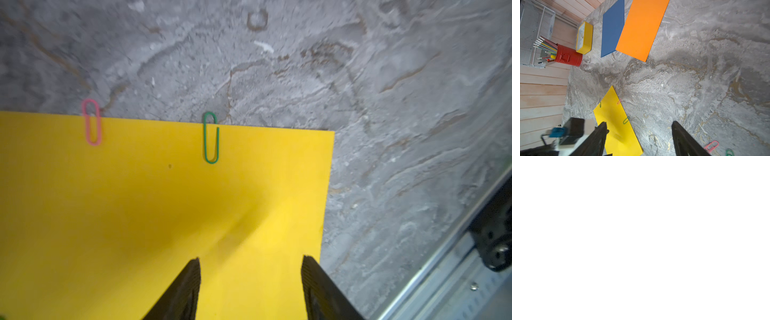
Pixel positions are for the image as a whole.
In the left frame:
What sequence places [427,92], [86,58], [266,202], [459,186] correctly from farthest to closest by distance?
[459,186] → [427,92] → [266,202] → [86,58]

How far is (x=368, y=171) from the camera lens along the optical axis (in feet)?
0.46

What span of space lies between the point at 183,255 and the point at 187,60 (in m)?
0.11

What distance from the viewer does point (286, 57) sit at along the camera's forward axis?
0.359ft

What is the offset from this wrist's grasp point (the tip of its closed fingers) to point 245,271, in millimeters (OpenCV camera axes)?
(-4, 21, 31)

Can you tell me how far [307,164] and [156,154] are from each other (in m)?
0.10

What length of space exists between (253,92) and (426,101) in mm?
145

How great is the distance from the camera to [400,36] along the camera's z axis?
0.13 meters

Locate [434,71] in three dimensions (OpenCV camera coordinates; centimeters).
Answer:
(14.5, -6.8, 14.2)

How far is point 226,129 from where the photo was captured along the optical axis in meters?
0.11

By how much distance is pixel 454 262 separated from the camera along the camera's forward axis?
0.635 ft

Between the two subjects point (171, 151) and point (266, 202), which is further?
point (266, 202)

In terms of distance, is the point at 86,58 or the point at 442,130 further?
the point at 442,130

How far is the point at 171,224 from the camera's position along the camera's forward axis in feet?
0.35

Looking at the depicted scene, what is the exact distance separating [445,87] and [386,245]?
0.13m

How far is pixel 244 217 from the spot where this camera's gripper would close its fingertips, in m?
0.03

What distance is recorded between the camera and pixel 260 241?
126mm

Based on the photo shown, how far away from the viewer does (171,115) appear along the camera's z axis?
98 mm

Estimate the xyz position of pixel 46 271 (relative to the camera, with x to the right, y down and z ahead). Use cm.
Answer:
(-10.8, 5.3, 9.4)

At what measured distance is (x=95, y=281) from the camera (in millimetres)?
102

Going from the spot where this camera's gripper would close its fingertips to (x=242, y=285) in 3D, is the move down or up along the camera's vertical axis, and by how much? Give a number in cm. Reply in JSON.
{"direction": "down", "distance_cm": 3.1}

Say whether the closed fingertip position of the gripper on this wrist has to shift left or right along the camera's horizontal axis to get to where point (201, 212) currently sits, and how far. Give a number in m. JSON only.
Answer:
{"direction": "left", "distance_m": 0.031}

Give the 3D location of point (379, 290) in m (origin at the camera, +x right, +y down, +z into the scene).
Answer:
(0.121, 0.112, 0.169)

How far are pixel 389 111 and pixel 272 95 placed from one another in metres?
0.10

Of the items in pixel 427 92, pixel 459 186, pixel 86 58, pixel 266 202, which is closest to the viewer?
pixel 86 58

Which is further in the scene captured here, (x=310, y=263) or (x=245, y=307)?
(x=245, y=307)

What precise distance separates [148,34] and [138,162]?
0.06 metres
